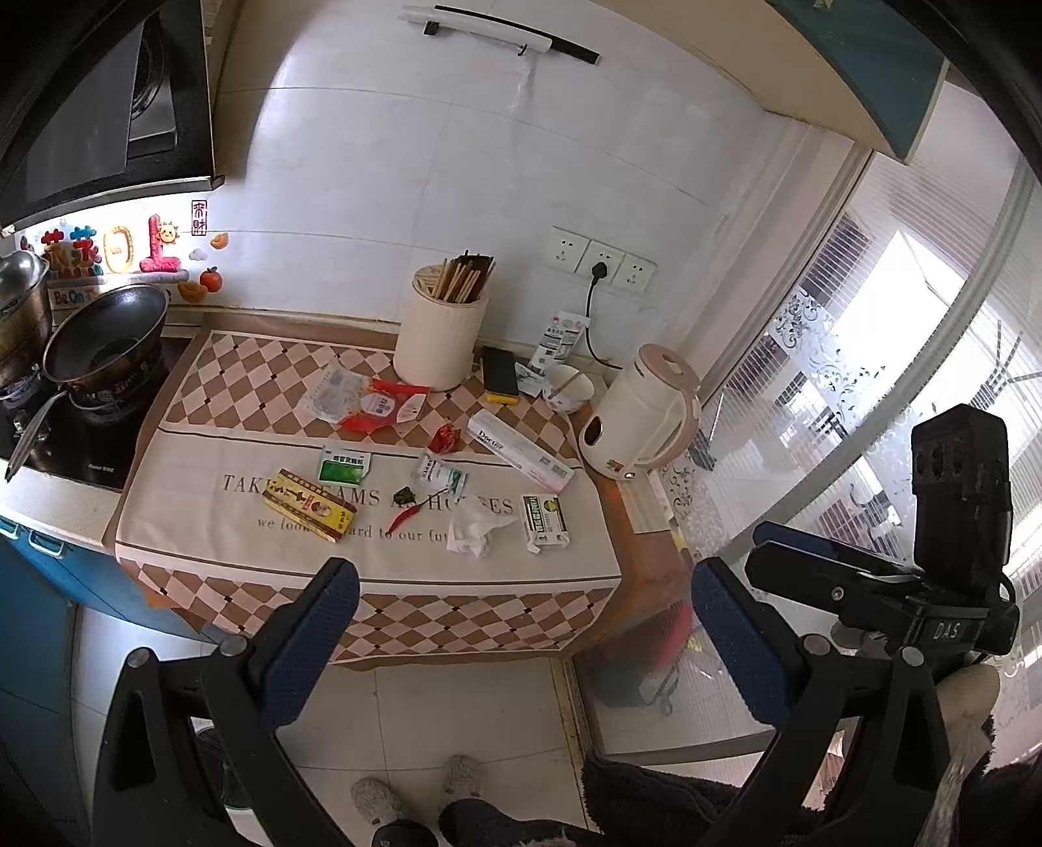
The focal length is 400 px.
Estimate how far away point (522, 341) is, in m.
0.863
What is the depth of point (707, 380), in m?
0.760
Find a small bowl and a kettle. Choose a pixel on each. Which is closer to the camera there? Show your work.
Small bowl: at (574, 391), depth ≈ 81.4 cm
Kettle: at (642, 417), depth ≈ 65.0 cm
Comparison: 65.0 < 81.4
Closer: kettle
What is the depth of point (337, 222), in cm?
57.8
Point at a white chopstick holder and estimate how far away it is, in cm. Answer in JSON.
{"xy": [439, 339], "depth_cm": 65.3}
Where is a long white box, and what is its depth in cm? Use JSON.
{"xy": [521, 450], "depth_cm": 68.1}
